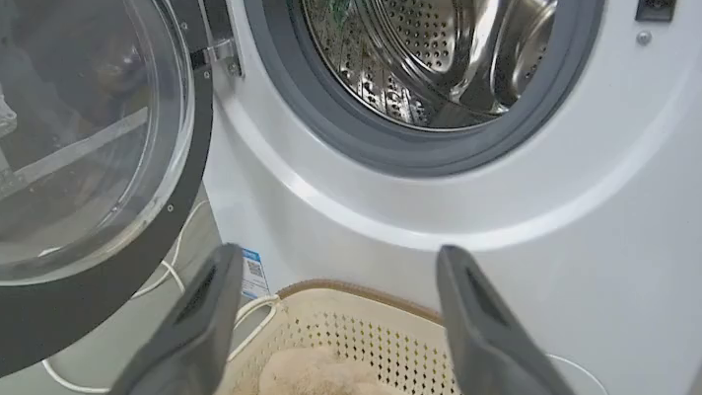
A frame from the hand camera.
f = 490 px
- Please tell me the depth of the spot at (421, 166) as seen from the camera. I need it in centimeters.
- That's 50.0 centimetres.
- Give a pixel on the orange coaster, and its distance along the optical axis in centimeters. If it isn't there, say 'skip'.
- skip
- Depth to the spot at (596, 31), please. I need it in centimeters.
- Approximately 36.4 centimetres.
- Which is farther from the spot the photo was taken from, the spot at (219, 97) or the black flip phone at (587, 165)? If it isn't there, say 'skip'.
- skip
